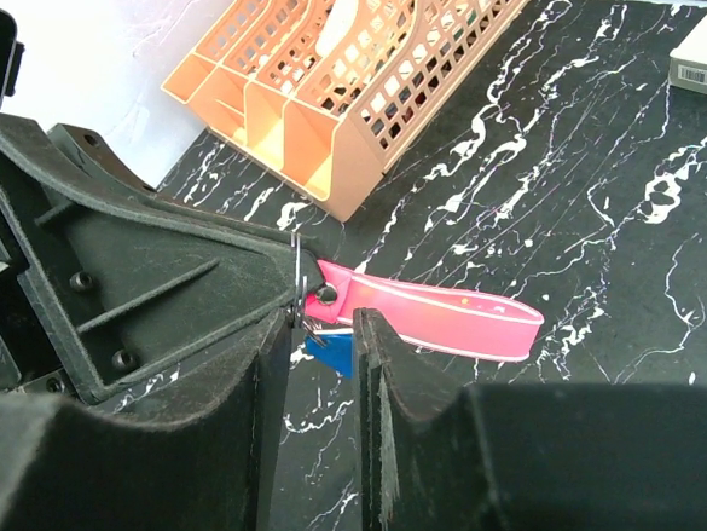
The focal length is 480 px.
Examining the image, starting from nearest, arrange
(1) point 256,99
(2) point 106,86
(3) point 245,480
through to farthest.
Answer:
(3) point 245,480
(1) point 256,99
(2) point 106,86

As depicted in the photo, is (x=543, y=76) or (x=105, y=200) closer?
(x=105, y=200)

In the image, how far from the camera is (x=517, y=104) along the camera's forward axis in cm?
44.9

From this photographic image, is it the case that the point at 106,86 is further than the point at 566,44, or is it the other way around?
the point at 106,86

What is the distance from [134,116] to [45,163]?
0.56 m

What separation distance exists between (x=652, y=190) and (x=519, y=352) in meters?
0.28

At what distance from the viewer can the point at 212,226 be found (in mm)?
154

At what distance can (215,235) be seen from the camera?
15.4 centimetres

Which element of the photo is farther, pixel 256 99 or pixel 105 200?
pixel 256 99

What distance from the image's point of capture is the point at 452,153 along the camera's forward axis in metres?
0.46

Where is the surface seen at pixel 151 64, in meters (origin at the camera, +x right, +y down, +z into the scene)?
(-0.271, -0.269, 0.628)

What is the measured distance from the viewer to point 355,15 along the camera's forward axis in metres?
0.47

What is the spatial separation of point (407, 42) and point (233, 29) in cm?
30.8

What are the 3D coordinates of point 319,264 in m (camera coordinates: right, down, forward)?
(-0.011, 0.000, 0.158)

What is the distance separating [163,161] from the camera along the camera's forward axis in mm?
688

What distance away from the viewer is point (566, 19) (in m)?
0.47

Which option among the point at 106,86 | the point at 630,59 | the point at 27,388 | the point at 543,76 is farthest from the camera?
the point at 106,86

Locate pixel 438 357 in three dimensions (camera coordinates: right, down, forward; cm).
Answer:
(6.7, 7.3, 37.8)

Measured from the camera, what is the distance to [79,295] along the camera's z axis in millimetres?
154

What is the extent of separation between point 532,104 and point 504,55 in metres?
0.08

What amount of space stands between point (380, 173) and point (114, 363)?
0.37m

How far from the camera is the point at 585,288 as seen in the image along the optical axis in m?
0.35

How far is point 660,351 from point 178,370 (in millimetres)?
436
